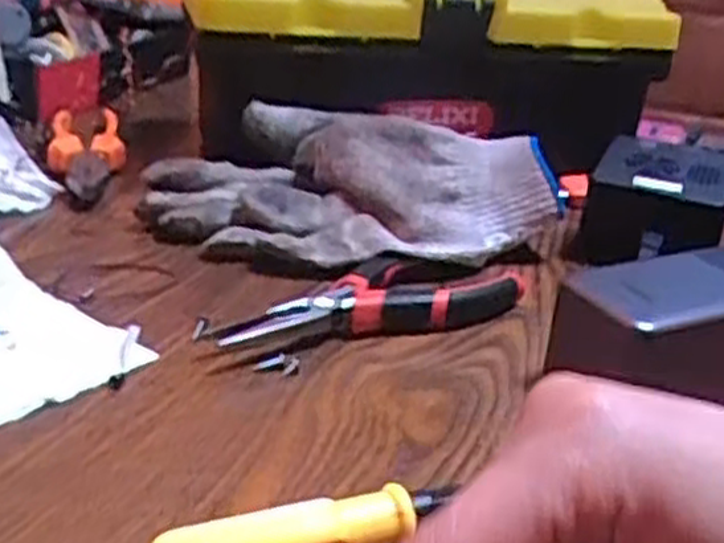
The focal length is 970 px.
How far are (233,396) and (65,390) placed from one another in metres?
0.065

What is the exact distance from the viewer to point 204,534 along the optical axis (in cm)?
29.0

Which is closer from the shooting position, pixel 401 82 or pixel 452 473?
pixel 452 473

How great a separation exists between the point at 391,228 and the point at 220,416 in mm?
165

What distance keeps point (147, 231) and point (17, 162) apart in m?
0.120

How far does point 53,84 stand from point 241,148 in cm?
16.2

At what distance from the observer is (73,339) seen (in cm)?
41.2

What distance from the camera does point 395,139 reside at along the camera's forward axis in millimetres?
527

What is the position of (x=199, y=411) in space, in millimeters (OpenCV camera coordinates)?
(-64, 55, 381)

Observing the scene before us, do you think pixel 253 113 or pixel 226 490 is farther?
pixel 253 113

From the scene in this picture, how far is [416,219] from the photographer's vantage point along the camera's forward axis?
0.507 m

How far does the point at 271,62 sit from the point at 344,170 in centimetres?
6.9

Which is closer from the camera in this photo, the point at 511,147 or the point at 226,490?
the point at 226,490

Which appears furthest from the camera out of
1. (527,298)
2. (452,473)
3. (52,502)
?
(527,298)

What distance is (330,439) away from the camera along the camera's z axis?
0.373 metres

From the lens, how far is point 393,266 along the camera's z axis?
48.6 centimetres

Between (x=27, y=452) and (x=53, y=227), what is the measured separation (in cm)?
20.3

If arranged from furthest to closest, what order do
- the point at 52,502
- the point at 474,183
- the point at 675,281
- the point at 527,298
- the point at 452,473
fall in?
the point at 474,183 > the point at 527,298 > the point at 675,281 > the point at 452,473 > the point at 52,502

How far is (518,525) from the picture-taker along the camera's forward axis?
0.167m

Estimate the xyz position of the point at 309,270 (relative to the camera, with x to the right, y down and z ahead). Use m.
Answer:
(-0.027, 0.000, 0.489)

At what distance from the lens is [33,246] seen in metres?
0.491

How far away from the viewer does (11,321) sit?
0.419 meters

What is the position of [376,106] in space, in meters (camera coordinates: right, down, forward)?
(0.009, -0.098, 0.577)
